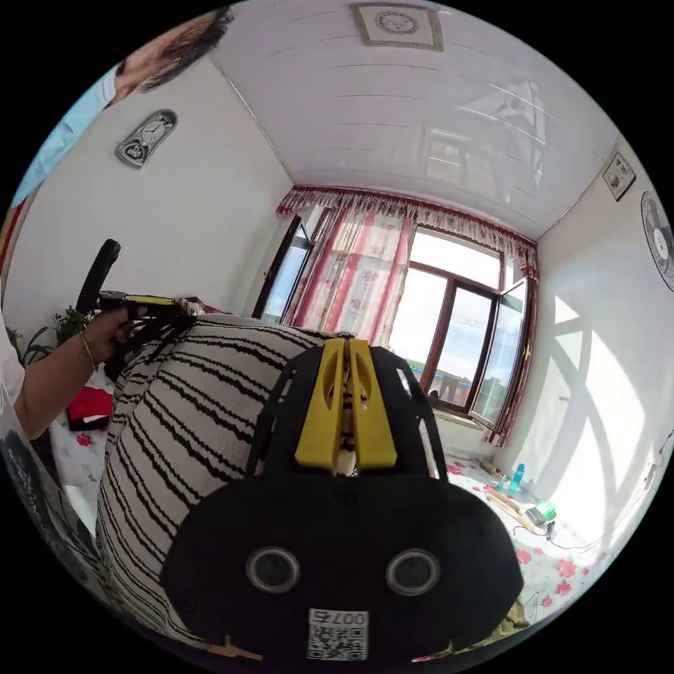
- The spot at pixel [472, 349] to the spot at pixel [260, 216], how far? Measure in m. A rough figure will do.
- 2.8 meters
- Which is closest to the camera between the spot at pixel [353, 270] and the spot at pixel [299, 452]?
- the spot at pixel [299, 452]
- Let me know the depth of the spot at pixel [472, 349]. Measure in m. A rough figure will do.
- 1.9 meters
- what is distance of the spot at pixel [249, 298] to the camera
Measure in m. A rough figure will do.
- 2.1 meters
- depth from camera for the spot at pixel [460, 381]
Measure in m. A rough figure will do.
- 1.9 meters
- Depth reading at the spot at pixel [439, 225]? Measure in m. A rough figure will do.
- 1.8 meters
